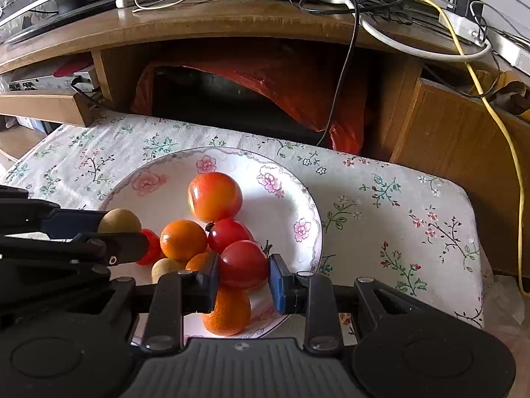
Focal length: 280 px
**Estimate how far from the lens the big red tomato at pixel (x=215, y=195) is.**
Depth: 20.5 cm.

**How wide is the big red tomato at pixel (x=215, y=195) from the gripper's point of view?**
My estimate is 4.1 cm.

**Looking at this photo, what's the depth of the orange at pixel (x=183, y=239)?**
Around 18.9 cm.

